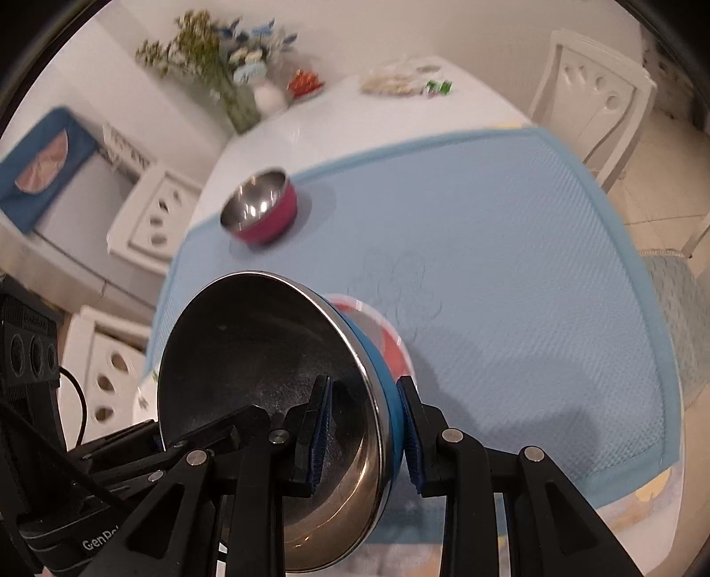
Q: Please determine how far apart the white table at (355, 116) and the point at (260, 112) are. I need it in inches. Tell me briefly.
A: The distance separating the white table at (355, 116) and the point at (260, 112) is roughly 17.1 in.
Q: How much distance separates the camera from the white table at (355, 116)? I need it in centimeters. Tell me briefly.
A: Relative to the camera, the white table at (355, 116) sits at a depth of 47.8 cm.
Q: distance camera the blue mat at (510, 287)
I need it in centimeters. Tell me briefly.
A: Measured from the camera, the blue mat at (510, 287) is 22.5 cm away.
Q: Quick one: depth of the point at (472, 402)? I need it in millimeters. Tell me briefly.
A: Relative to the camera, the point at (472, 402) sits at a depth of 201 mm.
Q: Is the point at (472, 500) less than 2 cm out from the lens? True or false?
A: false
